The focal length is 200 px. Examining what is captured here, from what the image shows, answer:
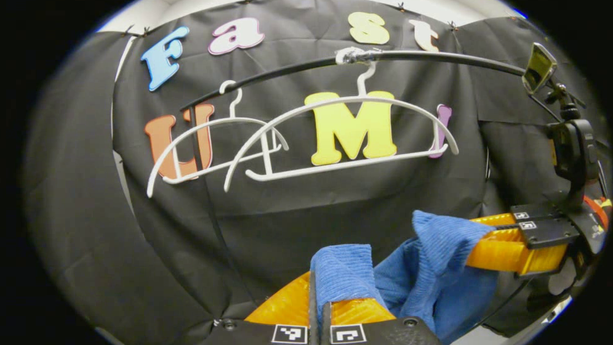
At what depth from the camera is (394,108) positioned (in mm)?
665

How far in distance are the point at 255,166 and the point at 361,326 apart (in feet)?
2.189

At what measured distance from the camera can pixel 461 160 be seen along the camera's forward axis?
0.666 m

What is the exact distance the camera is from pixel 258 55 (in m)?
0.603

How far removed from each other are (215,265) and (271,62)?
97.8 cm

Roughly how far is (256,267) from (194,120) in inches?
27.78

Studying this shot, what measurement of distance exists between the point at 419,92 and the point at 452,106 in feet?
0.561

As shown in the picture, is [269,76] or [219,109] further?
[219,109]

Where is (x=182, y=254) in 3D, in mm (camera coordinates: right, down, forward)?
(-559, 392, 671)

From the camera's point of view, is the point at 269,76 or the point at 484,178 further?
the point at 484,178

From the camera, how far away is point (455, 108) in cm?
62.5

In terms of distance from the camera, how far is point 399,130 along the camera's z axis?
680 millimetres

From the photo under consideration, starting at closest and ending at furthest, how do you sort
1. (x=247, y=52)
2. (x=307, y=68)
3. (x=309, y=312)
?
(x=309, y=312) → (x=307, y=68) → (x=247, y=52)

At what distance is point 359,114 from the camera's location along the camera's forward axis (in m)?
0.680

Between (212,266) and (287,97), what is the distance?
0.861 m

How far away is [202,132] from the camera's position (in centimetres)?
61.8

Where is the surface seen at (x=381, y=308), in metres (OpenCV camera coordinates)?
(0.037, 0.078, 0.072)

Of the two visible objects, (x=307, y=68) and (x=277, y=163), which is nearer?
(x=307, y=68)

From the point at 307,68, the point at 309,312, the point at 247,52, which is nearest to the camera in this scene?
the point at 309,312

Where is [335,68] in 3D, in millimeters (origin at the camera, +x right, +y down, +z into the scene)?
(103, -462, 659)

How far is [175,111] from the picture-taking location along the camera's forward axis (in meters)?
0.578

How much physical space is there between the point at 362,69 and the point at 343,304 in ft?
2.645

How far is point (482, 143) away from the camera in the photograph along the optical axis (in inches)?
25.01
